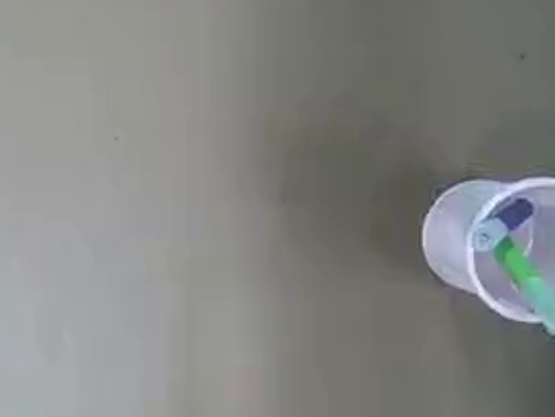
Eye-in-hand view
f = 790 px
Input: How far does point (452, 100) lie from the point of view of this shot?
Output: 60.7 cm
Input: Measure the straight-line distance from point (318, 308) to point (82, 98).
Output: 23.3 cm
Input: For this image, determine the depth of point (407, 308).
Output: 61.4 cm
